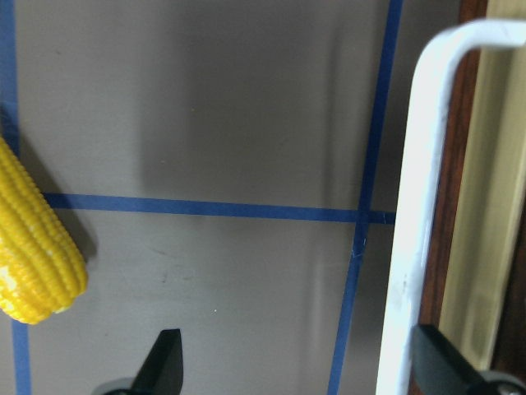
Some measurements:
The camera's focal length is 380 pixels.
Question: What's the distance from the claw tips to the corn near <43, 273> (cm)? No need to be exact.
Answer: about 17 cm

